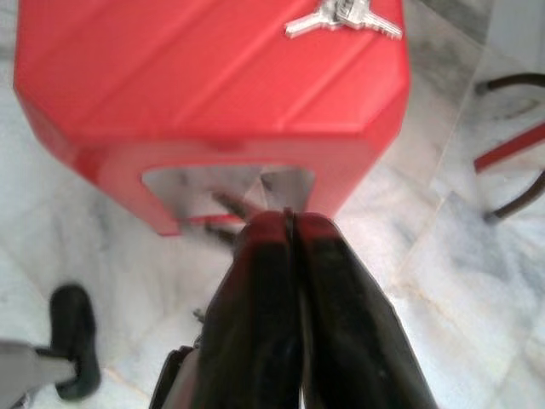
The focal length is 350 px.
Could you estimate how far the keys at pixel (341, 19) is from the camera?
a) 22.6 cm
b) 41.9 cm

a)

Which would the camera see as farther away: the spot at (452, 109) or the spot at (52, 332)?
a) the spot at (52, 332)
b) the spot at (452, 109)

b)

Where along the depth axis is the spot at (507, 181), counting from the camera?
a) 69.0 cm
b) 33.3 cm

a)

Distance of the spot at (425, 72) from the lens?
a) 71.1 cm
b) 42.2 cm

a)

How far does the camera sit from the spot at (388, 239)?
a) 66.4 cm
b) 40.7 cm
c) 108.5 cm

a)

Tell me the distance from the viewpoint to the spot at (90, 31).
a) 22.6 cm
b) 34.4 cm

a)

